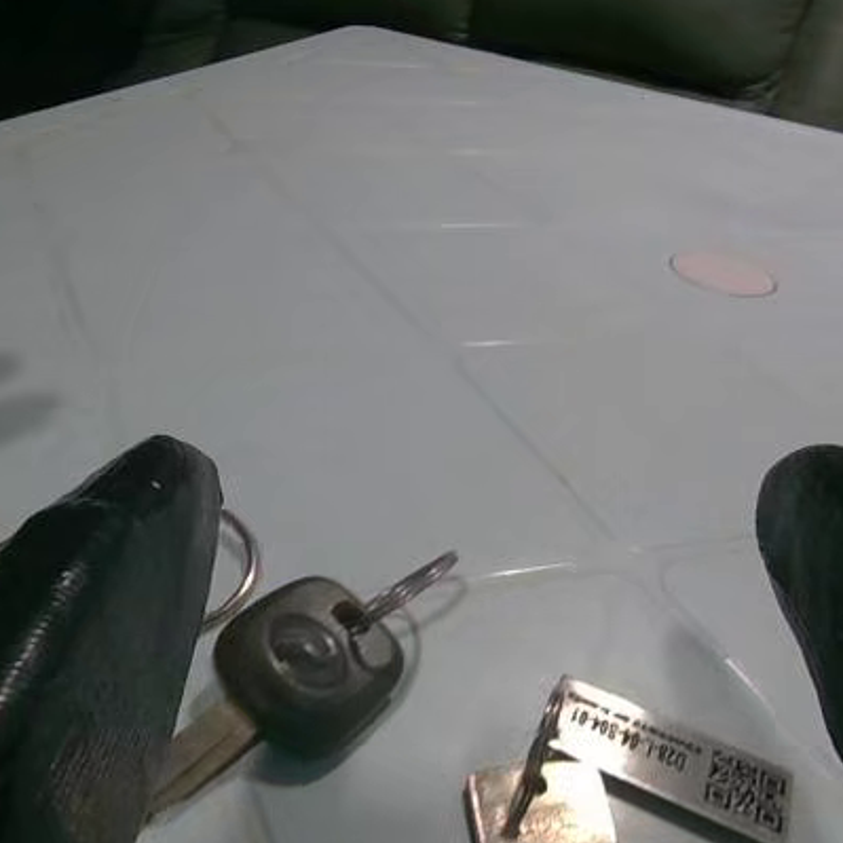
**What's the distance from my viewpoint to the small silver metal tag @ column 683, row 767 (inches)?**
6.4in

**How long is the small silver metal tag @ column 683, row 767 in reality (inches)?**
1.8in

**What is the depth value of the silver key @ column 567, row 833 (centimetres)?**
14.9cm

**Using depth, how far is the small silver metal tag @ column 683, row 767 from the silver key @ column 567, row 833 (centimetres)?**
2.8cm

